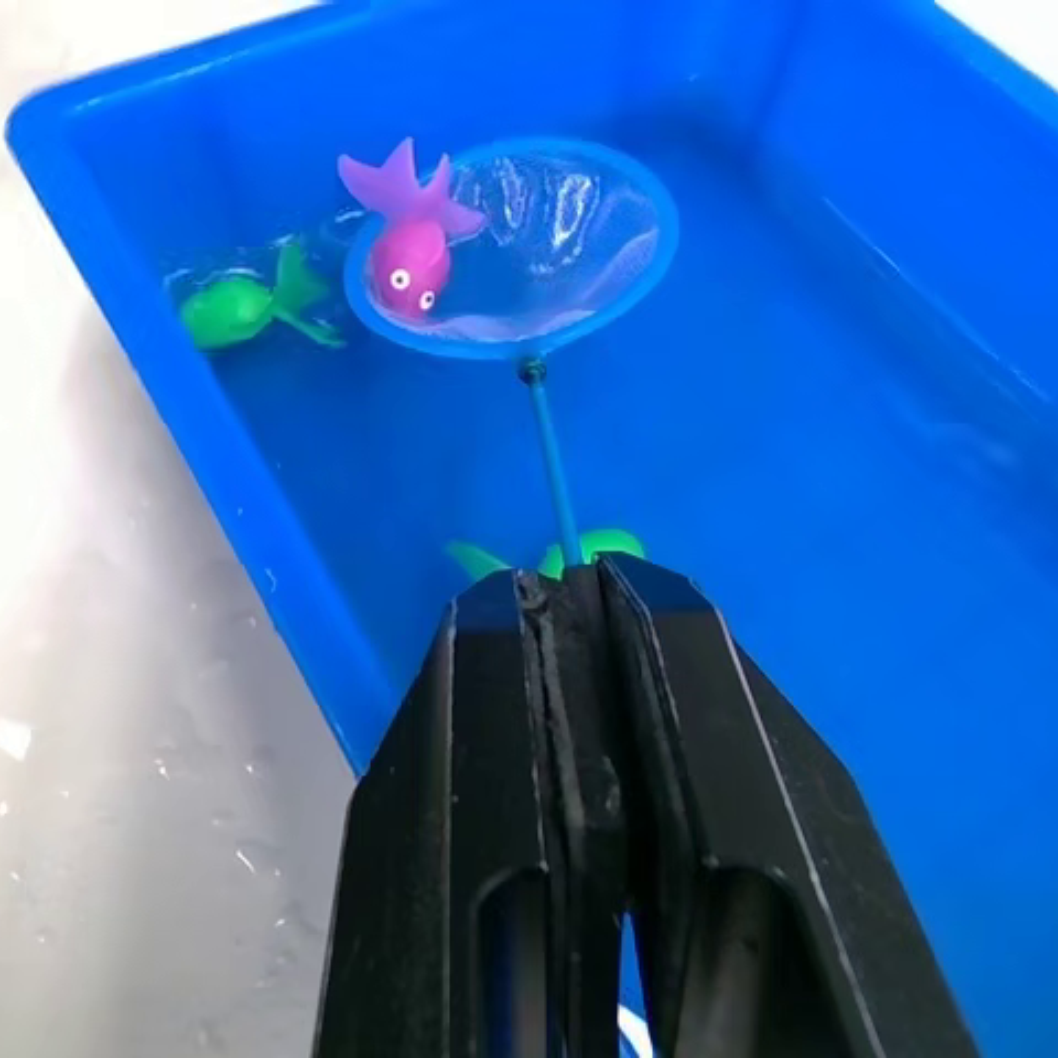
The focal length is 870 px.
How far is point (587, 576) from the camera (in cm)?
8.8
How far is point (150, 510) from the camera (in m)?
0.220
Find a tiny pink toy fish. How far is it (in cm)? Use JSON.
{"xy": [411, 258], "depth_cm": 19.0}
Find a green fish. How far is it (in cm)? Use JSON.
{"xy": [234, 307], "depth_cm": 21.8}
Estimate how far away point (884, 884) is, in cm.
5.7
